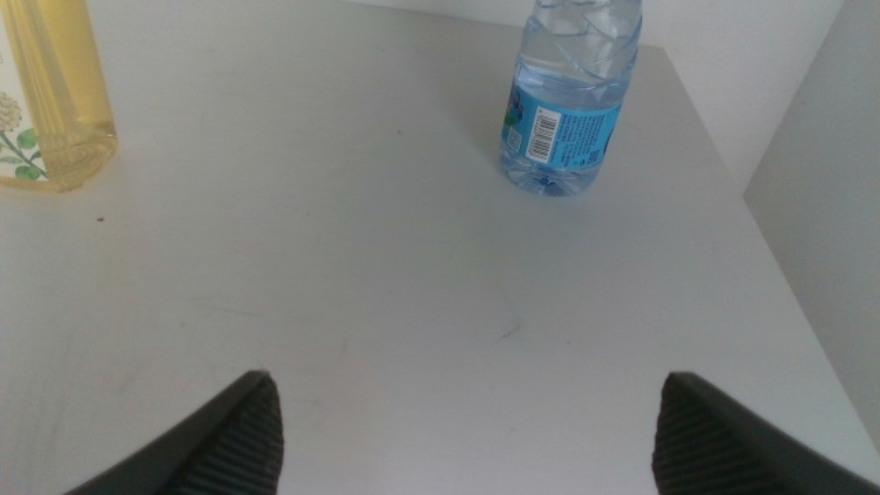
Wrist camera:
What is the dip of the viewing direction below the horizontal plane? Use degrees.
41 degrees
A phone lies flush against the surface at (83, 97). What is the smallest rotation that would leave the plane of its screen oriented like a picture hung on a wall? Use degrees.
2 degrees
